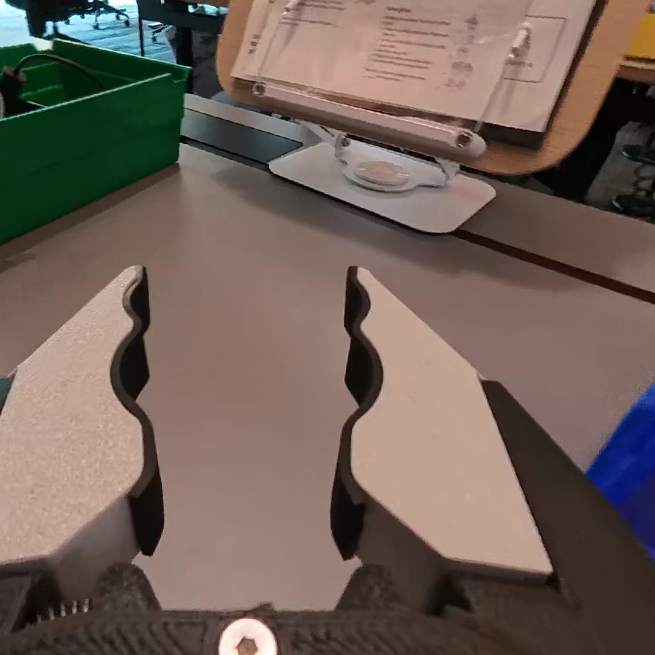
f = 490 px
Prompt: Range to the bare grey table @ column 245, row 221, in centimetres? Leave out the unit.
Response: 46.4

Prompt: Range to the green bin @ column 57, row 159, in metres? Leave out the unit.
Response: 0.383

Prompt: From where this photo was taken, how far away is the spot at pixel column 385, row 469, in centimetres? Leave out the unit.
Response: 7.7

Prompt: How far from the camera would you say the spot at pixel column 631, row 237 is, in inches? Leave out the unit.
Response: 21.6

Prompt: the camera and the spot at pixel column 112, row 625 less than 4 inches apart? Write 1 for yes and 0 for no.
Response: 1

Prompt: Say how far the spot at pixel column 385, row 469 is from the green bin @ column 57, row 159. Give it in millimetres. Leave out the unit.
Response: 426

